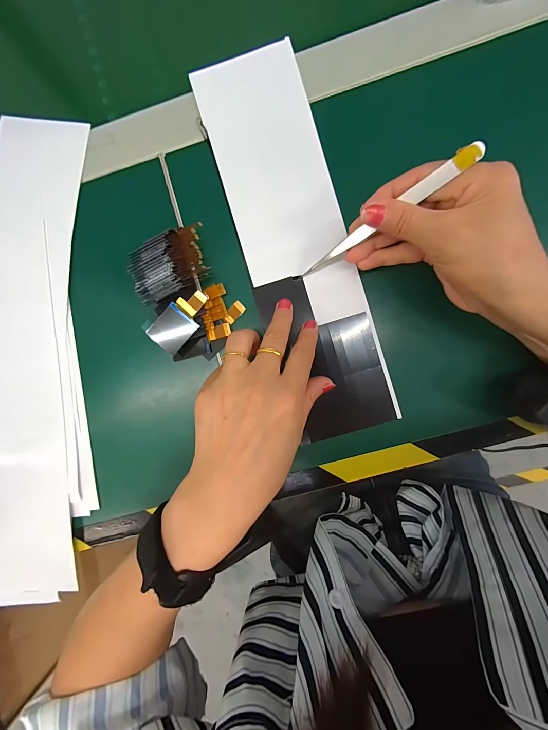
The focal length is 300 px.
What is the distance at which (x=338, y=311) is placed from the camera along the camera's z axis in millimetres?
247

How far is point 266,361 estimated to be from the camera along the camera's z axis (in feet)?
0.676

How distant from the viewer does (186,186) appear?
25.3 centimetres

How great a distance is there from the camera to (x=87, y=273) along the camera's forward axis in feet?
0.865

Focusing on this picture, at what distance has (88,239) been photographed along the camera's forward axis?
0.261 m

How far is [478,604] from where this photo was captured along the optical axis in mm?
209

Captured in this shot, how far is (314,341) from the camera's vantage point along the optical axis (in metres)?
0.232

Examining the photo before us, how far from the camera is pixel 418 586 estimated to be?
28.1 centimetres

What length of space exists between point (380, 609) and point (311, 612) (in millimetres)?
97

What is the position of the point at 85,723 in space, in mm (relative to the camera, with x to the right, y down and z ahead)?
(-114, 217, 185)

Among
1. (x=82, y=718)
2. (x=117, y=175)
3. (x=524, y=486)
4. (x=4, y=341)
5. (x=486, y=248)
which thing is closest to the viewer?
(x=486, y=248)

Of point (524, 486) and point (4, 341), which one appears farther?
point (524, 486)

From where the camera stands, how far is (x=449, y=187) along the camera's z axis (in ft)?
0.593

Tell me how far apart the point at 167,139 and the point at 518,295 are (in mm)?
283

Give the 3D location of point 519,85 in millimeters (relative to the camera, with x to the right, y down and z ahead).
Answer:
(657, -748, 816)

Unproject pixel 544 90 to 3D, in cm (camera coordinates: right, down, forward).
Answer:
(69.3, -70.3, 78.0)

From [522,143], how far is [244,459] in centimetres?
121.0

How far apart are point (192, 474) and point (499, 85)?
4.163 ft

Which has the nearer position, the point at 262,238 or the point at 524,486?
the point at 262,238

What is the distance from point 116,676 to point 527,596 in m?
0.271

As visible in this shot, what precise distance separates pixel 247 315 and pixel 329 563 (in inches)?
8.64

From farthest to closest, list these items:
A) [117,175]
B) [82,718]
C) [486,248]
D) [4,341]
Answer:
[4,341]
[117,175]
[82,718]
[486,248]
